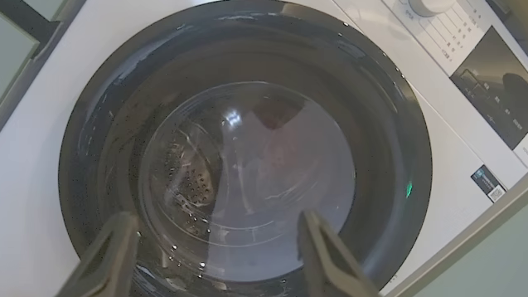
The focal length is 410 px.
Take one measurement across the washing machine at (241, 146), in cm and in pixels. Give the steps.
True span ≈ 59.1 cm
Endpoints: (68, 29), (418, 266)
Span in pixels = √((418 - 68)² + (266 - 29)²) = 423 px
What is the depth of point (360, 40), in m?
0.473
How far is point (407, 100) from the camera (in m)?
0.499
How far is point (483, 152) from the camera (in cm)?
55.3
